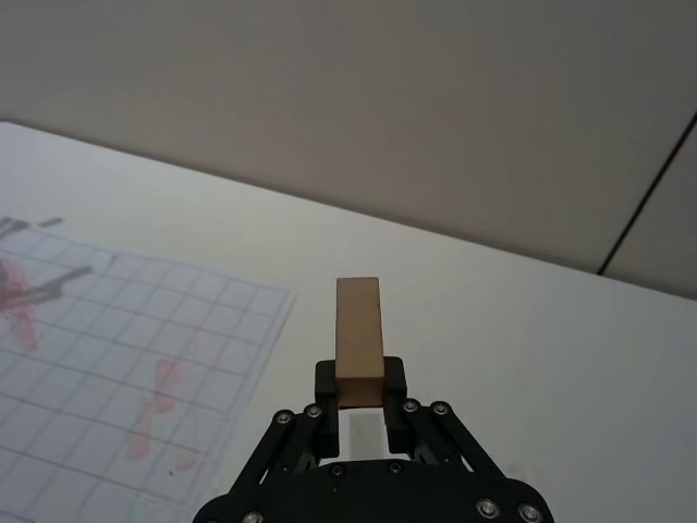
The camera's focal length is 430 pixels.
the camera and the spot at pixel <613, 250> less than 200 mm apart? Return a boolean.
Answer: False
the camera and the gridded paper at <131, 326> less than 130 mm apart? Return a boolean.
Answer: False
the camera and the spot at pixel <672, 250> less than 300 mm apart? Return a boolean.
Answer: False
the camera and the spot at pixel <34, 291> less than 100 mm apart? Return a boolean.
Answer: False
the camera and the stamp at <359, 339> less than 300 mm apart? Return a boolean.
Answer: True
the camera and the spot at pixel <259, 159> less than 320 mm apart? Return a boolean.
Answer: False
